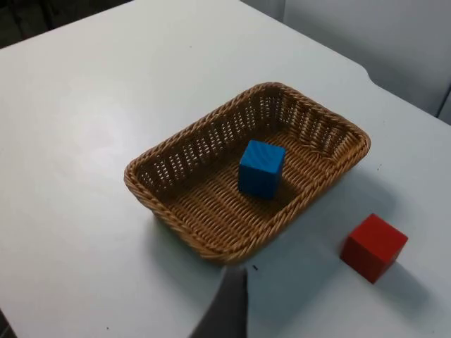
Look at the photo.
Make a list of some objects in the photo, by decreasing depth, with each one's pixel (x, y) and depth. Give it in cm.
1. brown wicker basket: [188, 180]; 59.0 cm
2. blue cube: [261, 164]; 54.1 cm
3. red cube: [373, 246]; 48.0 cm

